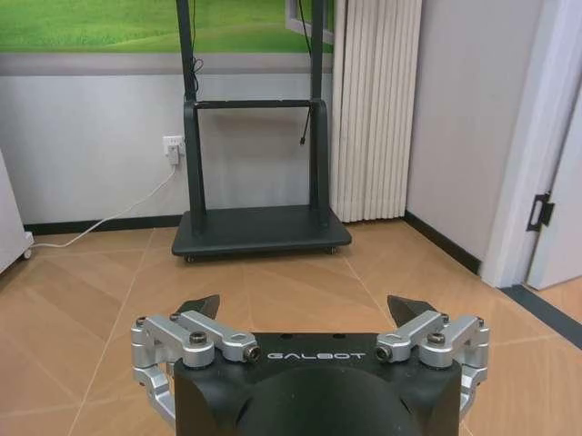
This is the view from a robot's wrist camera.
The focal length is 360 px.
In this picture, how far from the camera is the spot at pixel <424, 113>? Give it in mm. 1563 mm
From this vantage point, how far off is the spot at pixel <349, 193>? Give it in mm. 1680 mm
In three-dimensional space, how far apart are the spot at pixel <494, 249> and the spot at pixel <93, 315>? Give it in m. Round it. 1.32 m
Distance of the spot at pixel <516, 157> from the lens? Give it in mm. 1086 mm
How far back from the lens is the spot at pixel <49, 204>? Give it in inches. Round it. 63 in
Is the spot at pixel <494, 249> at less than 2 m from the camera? yes
